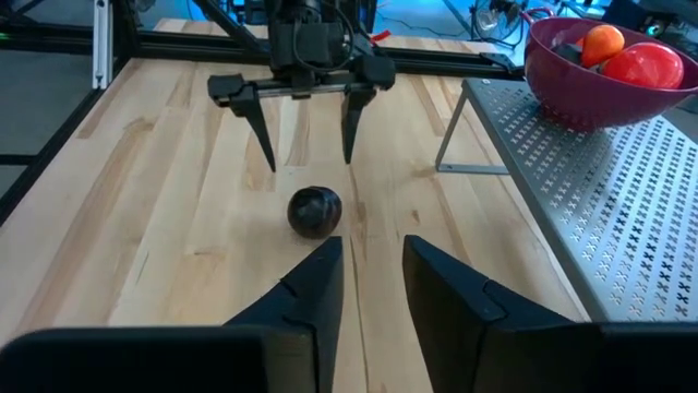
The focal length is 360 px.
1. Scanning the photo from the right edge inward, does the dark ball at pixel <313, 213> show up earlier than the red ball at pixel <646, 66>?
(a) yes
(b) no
b
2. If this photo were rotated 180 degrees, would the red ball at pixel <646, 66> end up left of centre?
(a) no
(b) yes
b
